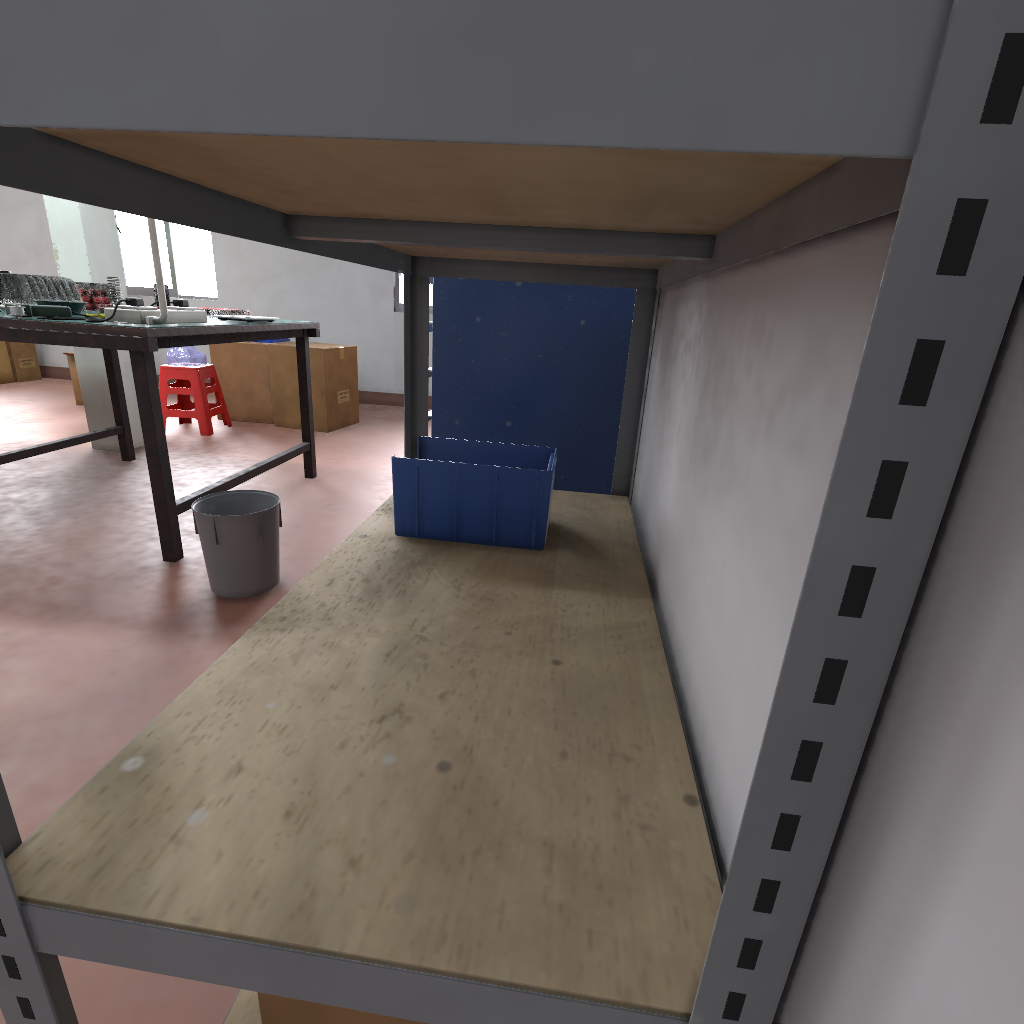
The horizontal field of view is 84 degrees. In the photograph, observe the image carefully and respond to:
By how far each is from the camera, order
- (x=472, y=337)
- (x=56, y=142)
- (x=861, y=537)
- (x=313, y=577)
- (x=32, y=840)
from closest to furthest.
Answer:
(x=861, y=537)
(x=56, y=142)
(x=32, y=840)
(x=313, y=577)
(x=472, y=337)

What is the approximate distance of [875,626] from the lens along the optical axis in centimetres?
20.5

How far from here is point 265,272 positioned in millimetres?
4731

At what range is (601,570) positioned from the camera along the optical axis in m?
0.789

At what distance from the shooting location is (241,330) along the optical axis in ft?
6.716

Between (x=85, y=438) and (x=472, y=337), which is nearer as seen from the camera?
(x=472, y=337)

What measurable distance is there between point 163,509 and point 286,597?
143.9 cm

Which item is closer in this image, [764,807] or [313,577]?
[764,807]

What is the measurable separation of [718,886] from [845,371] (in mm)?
317

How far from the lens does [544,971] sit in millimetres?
306

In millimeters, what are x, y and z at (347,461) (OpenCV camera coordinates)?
(-925, -284, 3181)

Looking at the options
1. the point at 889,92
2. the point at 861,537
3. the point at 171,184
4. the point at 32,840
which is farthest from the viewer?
the point at 171,184

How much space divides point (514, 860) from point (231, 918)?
16.7 cm

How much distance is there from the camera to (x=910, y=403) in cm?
17.8

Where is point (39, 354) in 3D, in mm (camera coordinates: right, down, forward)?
(-4355, -1452, 5217)

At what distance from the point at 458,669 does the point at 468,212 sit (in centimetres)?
42.8

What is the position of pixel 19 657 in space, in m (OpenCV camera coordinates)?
(-1.187, 0.351, 1.364)

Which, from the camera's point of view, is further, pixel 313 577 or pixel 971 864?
pixel 313 577

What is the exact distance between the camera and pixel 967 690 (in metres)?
0.173

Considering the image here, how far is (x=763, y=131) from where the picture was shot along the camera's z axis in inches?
6.38

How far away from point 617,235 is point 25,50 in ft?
1.574

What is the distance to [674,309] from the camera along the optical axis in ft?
2.655

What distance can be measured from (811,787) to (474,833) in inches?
9.33
